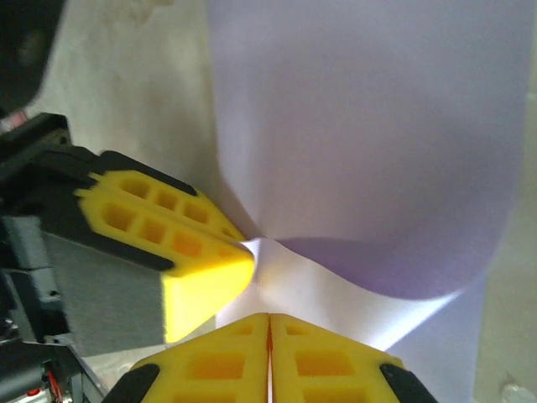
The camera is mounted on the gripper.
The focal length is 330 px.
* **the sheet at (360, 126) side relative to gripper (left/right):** right
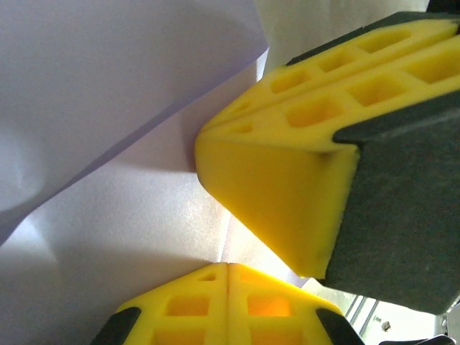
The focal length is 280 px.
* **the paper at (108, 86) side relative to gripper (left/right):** left
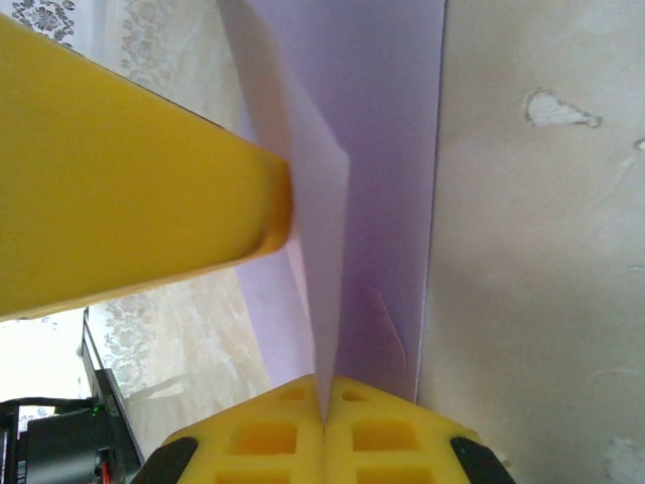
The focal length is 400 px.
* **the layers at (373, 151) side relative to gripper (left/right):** right
